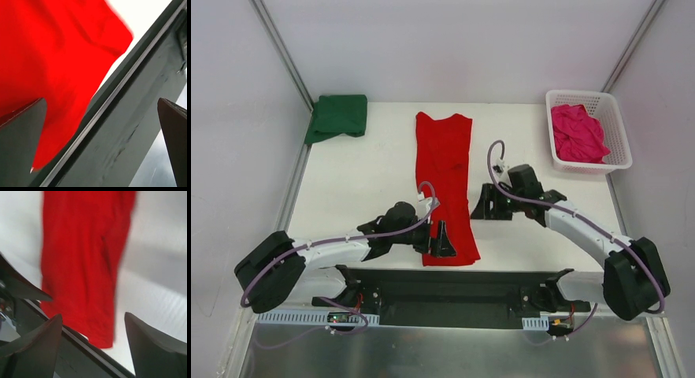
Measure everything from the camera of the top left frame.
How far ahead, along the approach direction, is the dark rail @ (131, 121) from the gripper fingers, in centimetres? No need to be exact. 5
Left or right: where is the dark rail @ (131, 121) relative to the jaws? right
